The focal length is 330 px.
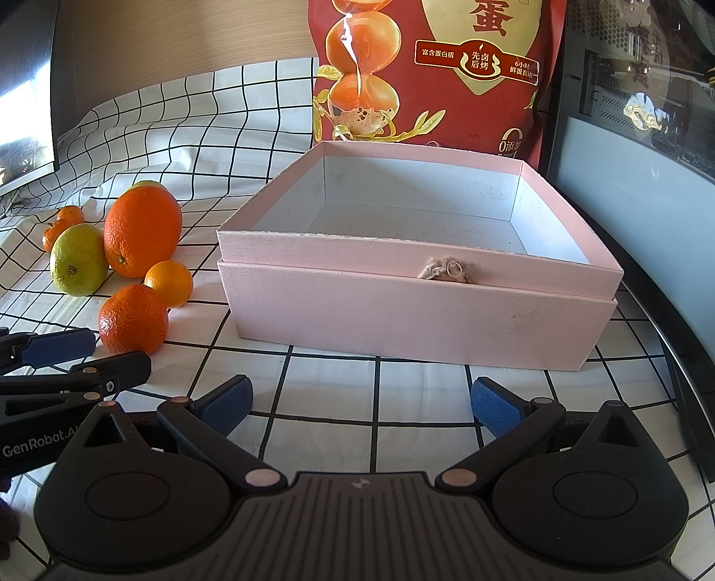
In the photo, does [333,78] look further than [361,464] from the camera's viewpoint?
Yes

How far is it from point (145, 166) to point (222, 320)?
1.076 ft

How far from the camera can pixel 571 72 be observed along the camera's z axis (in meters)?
0.25

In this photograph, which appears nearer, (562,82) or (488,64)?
(488,64)

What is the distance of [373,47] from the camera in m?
0.25

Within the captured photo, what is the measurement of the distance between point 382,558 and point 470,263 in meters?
0.12

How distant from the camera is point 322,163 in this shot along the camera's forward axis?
0.29 m

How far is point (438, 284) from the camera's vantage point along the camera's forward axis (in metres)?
0.14

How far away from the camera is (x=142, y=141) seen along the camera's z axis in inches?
13.71

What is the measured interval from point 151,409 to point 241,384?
0.224ft

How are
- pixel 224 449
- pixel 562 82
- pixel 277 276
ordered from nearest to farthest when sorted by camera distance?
pixel 224 449
pixel 277 276
pixel 562 82

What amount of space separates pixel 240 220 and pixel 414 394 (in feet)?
0.40

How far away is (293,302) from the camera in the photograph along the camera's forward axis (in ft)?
0.52

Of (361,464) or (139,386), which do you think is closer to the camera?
(361,464)

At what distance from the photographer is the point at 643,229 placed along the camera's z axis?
17.2cm

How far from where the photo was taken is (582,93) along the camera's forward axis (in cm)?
26.3

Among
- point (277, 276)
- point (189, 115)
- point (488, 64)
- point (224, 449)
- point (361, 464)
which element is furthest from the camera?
point (189, 115)

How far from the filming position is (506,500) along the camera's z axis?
0.05 meters

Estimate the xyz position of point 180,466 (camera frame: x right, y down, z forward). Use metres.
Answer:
(-0.036, 0.033, 0.053)

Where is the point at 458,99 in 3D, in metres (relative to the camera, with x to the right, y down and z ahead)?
(0.088, -0.185, 0.255)

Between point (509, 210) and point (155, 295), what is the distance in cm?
31.0

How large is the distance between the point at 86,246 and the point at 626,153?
0.43 meters

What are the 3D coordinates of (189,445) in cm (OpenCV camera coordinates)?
(-3.9, 3.2, 6.2)
